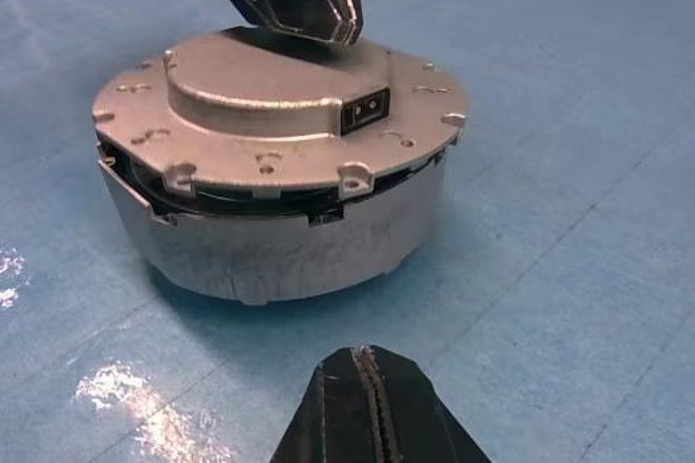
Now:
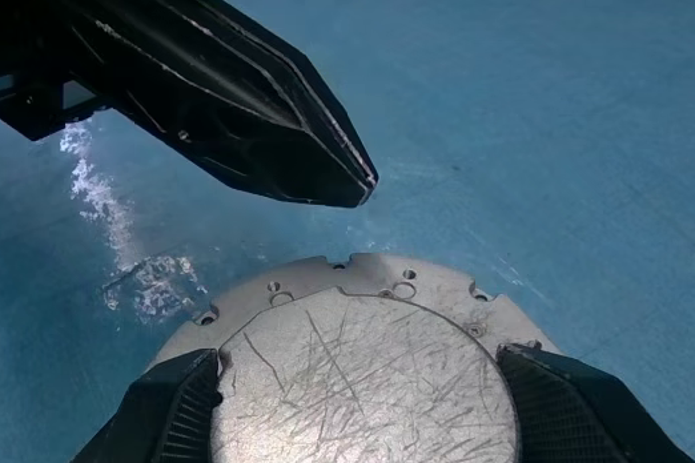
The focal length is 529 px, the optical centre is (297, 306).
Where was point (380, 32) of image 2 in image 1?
out of view
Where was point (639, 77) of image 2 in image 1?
out of view
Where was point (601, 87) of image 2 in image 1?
out of view
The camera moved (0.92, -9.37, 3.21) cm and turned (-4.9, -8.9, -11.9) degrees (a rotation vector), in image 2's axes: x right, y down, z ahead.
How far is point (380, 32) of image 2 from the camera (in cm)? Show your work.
Match in image 1: out of view, so can't triangulate
Depth by eye ~ 29.8 cm
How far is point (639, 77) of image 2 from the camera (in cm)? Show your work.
Match in image 1: out of view, so can't triangulate
Depth by eye ~ 25.2 cm
